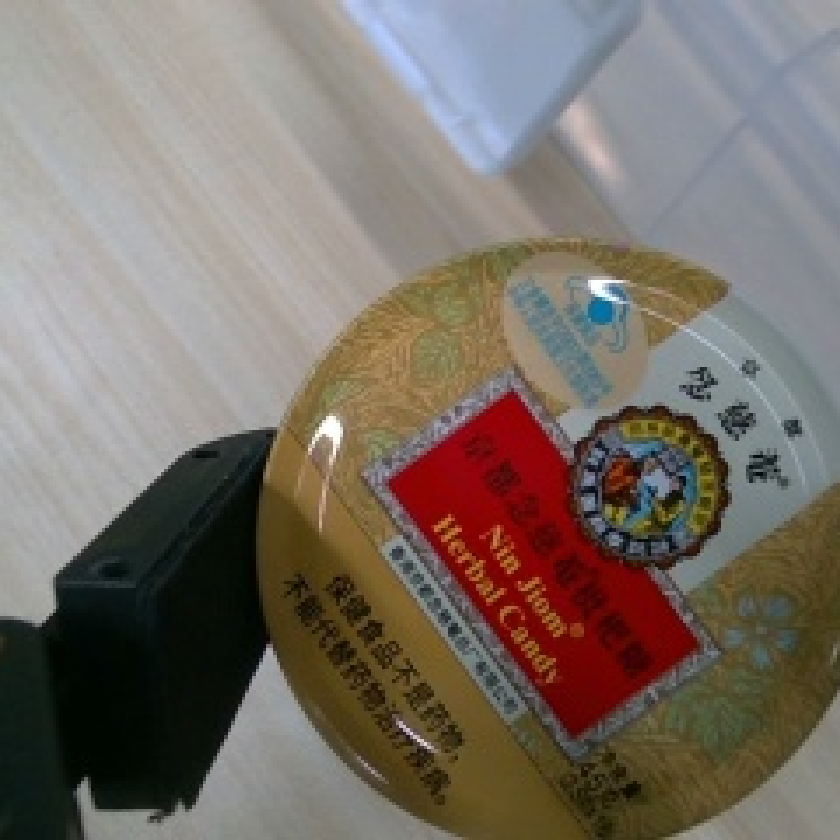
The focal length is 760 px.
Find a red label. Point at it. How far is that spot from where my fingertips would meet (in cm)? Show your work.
Where the fingertips would meet: pixel (534, 478), depth ≈ 11.2 cm
Red label: pixel (593, 631), depth ≈ 7.3 cm
Ahead = object depth − fingertip depth = 7.3 − 11.2 = -3.9 cm
Right of the fingertips ≈ 0.2 cm
Down from the fingertips ≈ 1.2 cm
Straight-line distance = √(ahead² + right² + down²) = √((-3.9)² + 0.2² + 1.2²) = 4.1 cm
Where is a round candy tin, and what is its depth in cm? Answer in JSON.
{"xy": [565, 540], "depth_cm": 7.3}
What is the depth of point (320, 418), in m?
0.072
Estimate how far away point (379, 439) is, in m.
0.072
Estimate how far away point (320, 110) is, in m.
0.221
